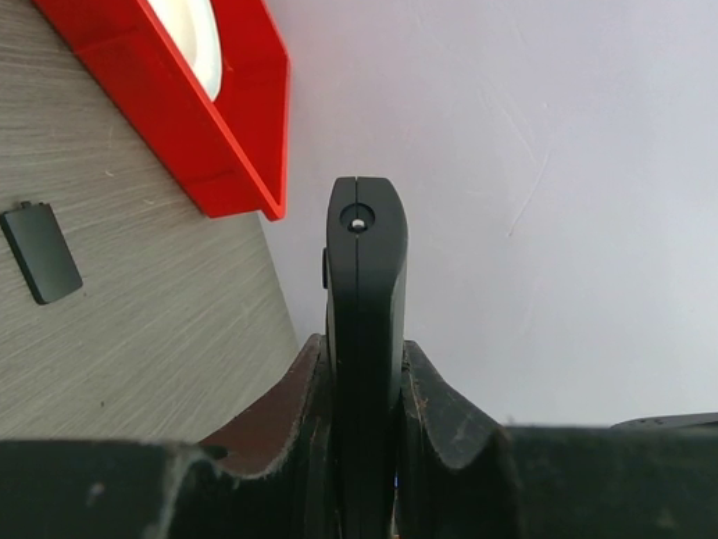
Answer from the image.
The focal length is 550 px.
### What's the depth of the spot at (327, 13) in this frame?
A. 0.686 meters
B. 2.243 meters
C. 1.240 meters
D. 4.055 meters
A

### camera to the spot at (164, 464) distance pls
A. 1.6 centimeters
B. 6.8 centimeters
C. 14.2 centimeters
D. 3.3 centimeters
D

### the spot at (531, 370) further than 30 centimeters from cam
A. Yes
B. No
A

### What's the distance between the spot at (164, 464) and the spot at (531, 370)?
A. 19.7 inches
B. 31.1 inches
B

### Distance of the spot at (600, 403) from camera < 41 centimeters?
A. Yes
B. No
B

